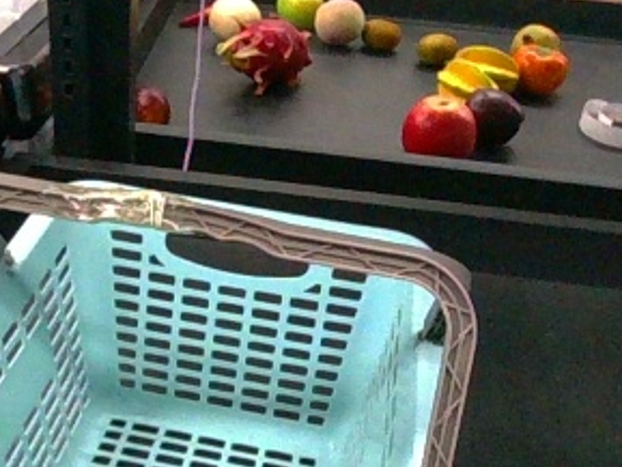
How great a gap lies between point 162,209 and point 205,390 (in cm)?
33.3

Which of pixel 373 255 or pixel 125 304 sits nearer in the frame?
pixel 373 255

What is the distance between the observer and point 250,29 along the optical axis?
1.271m

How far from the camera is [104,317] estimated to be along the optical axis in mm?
665

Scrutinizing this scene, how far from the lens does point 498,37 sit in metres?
1.585

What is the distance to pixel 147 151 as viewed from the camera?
100.8cm

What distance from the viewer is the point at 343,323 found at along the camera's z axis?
651mm

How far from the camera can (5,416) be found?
54.4cm

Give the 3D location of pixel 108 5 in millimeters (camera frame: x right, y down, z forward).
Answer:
(-205, -230, 857)

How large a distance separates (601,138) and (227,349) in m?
0.816

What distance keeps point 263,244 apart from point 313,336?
27.7 cm

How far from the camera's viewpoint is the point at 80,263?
64.3 cm

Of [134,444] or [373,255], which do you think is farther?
[134,444]

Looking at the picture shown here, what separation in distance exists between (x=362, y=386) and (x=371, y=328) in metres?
0.048

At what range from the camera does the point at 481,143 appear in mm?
1198

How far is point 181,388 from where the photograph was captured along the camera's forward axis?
69.3cm

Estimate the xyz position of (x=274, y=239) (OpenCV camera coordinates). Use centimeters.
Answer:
(-1.7, 0.3, 39.3)

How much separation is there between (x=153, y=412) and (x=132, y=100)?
1.303ft

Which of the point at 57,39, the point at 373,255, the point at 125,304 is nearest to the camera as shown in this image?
the point at 373,255

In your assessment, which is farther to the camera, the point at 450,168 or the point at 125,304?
the point at 450,168

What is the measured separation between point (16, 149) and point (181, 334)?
388 mm

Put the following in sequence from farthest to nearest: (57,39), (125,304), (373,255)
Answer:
(57,39)
(125,304)
(373,255)

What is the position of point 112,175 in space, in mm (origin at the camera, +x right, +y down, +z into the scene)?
(-211, -62, 902)
